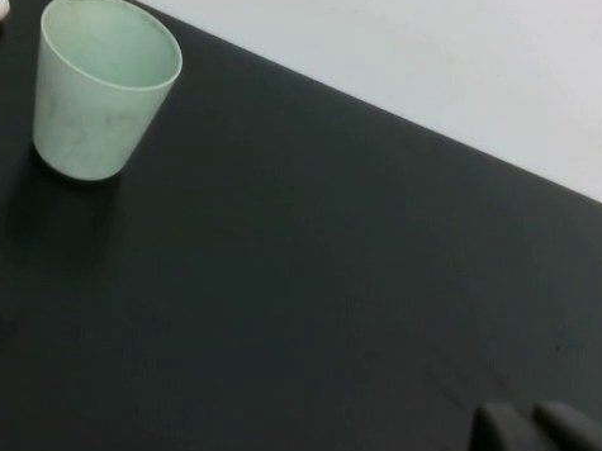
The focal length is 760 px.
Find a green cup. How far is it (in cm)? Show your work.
Location: (100, 88)
Edges: (36, 83), (168, 93)
Apparent size = sqrt((168 - 36)^2 + (93 - 83)^2) = 132 px
Actual size: about 7.3 cm
Depth = focal length * actual size / apparent size = 760 * 7.3 / 132 = 42.0 cm
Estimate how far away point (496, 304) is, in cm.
53.4
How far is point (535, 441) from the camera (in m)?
0.098
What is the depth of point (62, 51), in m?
0.442
